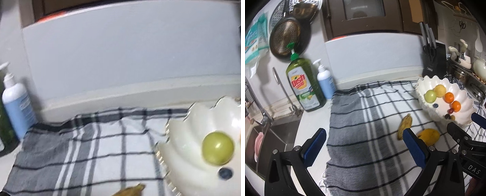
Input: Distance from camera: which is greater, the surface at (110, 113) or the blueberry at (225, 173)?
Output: the surface at (110, 113)
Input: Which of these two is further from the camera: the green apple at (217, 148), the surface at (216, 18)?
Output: the surface at (216, 18)
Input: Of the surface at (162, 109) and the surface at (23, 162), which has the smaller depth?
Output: the surface at (23, 162)
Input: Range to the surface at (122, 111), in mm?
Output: 481 millimeters
